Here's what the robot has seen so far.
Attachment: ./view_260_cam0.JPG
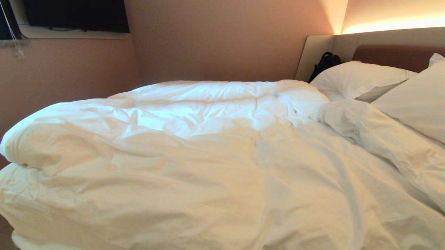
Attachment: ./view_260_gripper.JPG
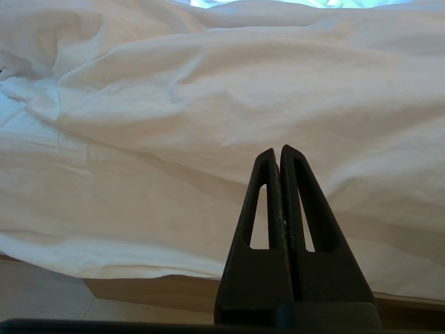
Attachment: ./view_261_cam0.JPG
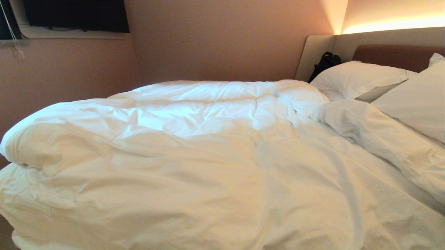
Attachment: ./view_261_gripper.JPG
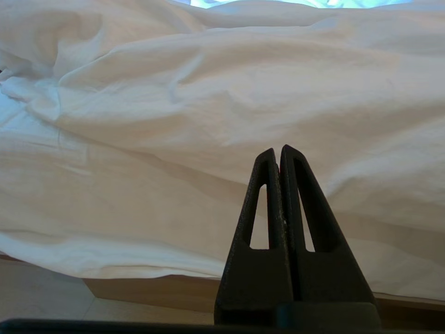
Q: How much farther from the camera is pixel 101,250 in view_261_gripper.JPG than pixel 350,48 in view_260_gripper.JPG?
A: 22 centimetres
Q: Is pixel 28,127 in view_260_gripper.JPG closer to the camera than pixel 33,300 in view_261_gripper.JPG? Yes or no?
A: Yes
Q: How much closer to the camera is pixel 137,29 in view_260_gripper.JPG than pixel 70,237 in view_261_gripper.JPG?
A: 17 centimetres
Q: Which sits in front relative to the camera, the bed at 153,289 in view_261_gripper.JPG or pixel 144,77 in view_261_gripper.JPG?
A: Pixel 144,77 in view_261_gripper.JPG
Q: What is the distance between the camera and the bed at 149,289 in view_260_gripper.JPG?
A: 70 centimetres
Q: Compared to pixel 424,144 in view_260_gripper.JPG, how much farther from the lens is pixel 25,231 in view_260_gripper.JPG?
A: 32 centimetres
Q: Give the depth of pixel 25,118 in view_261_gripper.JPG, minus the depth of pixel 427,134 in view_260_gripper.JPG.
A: 21 centimetres
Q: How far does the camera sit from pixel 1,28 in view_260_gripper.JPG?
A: 45 centimetres
